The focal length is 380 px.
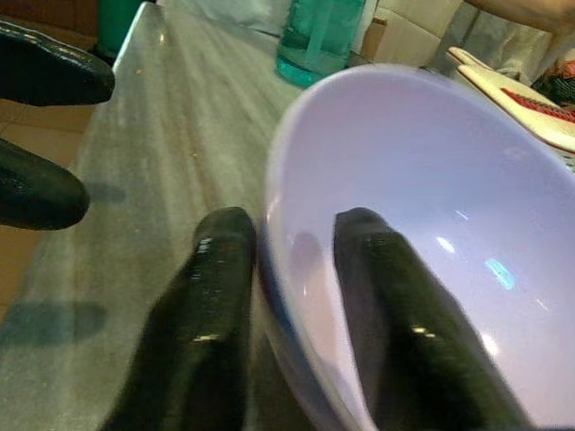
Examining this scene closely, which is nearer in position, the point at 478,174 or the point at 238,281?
the point at 238,281

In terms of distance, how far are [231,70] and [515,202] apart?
30.4 centimetres

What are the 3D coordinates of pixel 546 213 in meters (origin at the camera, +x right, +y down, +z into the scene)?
(0.110, -0.001, 0.161)

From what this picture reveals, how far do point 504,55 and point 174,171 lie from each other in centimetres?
89.0

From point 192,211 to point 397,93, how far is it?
10.8 cm

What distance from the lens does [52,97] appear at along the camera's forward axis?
152 mm

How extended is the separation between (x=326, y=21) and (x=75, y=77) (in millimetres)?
308

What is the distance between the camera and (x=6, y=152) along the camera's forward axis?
100 mm

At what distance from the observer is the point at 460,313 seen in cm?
6.4

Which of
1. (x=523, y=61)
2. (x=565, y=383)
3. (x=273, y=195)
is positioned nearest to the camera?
(x=273, y=195)

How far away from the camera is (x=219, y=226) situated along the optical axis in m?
0.084

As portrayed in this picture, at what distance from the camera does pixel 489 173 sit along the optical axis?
6.43 inches

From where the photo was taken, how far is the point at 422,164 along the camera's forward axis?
160 millimetres

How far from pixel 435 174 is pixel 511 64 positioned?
2.762 feet

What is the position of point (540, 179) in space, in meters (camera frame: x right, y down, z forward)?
(0.106, -0.015, 0.160)

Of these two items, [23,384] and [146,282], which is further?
[146,282]

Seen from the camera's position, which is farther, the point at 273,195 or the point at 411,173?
the point at 411,173

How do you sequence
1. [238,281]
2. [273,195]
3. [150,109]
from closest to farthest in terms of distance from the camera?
[238,281] → [273,195] → [150,109]

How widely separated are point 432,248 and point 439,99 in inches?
2.45

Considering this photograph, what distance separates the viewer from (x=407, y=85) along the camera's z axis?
0.455 ft

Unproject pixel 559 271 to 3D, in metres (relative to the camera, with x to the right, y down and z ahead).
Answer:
(0.114, 0.023, 0.160)

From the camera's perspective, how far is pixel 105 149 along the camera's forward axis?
211 mm

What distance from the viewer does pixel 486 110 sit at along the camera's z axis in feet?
0.495
